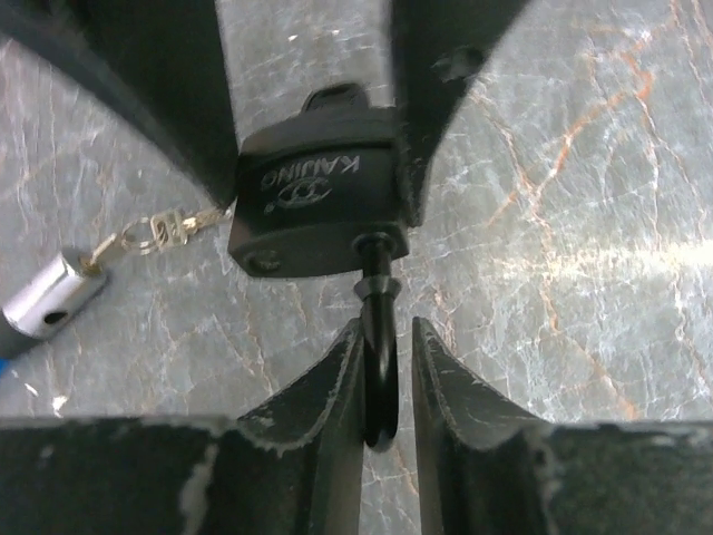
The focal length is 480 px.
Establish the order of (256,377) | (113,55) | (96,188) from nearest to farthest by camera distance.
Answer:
(113,55)
(256,377)
(96,188)

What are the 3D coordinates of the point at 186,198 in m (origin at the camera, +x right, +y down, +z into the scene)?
(-0.087, -0.035, 0.257)

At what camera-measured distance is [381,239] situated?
5.33 inches

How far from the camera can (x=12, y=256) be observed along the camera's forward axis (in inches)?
10.74

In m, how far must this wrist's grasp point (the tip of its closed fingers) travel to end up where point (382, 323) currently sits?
0.026

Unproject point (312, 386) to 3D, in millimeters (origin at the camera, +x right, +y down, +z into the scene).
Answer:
(-8, 23, 93)

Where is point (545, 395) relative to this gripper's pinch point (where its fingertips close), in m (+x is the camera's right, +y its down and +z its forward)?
(0.071, 0.036, 0.052)

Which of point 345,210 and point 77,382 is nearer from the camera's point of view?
point 345,210

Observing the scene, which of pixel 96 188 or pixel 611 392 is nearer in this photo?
pixel 611 392

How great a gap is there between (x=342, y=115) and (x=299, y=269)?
51mm

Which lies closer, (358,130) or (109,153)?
(358,130)

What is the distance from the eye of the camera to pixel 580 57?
0.228 m

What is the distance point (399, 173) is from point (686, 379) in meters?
0.159

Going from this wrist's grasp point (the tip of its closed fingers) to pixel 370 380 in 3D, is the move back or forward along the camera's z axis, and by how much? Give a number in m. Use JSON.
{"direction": "back", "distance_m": 0.030}

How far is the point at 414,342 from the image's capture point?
4.77 inches

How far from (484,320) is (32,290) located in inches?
8.26

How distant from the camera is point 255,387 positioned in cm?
22.9

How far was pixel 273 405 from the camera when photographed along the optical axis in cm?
8.6

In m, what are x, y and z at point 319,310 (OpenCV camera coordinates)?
(-0.017, 0.020, 0.230)

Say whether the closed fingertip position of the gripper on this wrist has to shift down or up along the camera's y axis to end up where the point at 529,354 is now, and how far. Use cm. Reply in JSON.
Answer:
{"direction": "down", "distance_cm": 1.9}

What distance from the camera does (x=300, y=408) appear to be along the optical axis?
0.270 ft

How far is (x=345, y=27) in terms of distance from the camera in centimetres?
25.9

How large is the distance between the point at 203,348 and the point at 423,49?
0.195 meters

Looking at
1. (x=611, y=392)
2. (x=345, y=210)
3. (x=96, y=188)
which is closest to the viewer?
(x=345, y=210)

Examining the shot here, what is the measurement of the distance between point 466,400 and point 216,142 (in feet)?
0.346

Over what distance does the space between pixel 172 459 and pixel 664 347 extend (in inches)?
8.54

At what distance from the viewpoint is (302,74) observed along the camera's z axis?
25.8cm
